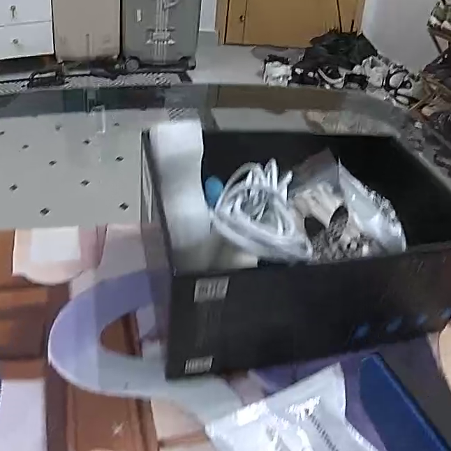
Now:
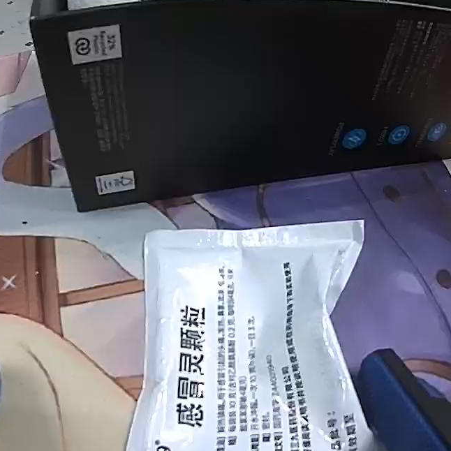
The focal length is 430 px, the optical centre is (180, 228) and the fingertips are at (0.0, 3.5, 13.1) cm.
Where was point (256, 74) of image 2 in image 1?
[304, 303]
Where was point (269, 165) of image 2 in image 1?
[301, 350]
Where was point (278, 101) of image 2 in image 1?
[315, 317]
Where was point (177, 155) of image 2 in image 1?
[243, 347]
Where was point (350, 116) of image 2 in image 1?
[361, 319]
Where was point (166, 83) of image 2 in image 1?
[248, 309]
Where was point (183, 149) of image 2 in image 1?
[247, 343]
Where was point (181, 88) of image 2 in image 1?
[256, 312]
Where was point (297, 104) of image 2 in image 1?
[327, 317]
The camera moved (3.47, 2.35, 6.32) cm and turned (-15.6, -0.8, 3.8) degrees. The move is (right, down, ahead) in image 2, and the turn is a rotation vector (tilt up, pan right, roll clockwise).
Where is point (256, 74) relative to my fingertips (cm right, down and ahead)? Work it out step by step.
In image 1: (304, 303)
Lens distortion: too large to triangulate
Estimated depth ≈ 11.6 cm
Right of the camera ≈ 2.2 cm
Down from the camera ≈ -4.4 cm
Offset = (right, down, depth) - fingertips = (2.2, -4.4, 11.6) - (0.0, 3.5, 13.1) = (2.2, -7.9, -1.5) cm
Would closing now pinch that exact spot? no
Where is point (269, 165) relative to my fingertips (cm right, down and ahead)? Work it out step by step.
In image 1: (301, 350)
Lens distortion: too large to triangulate
Estimated depth ≈ 14.9 cm
Right of the camera = (x - centre x) · depth / focal length = (269 - 180) · 14.9 / 430 = 3.1 cm
Down from the camera = (y - centre y) · depth / focal length = (165 - 228) · 14.9 / 430 = -2.2 cm
Offset = (right, down, depth) - fingertips = (3.1, -2.2, 14.9) - (0.0, 3.5, 13.1) = (3.1, -5.7, 1.8) cm
Would closing now pinch that exact spot? no
